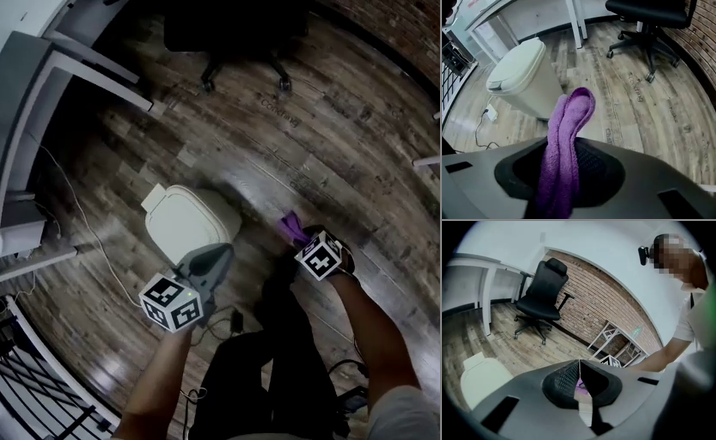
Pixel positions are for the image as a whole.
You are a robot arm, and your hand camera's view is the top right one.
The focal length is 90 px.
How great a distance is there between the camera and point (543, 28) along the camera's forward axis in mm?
1112

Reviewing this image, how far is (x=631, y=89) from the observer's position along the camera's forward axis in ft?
1.94

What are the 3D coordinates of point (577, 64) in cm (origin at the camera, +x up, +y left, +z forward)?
(39.5, 0.1, 76.6)

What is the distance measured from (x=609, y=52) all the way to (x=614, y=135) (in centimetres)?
64.8

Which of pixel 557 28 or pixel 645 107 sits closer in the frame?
pixel 645 107

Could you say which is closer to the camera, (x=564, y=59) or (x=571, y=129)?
(x=571, y=129)

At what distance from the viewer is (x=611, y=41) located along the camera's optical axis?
0.86 metres

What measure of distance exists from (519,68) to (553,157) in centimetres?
26.2

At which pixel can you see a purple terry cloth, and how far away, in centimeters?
(570, 131), 10.1 centimeters

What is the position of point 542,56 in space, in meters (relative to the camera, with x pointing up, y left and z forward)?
(0.194, 0.128, 0.289)

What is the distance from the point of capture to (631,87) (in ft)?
1.97

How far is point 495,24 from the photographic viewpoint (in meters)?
0.70

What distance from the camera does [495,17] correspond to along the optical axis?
2.104ft

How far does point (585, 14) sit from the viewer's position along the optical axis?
3.293 feet

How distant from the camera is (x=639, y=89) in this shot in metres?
0.58

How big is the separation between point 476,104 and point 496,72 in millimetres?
1117

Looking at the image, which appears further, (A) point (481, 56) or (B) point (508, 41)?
(A) point (481, 56)

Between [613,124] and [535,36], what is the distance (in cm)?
176.8
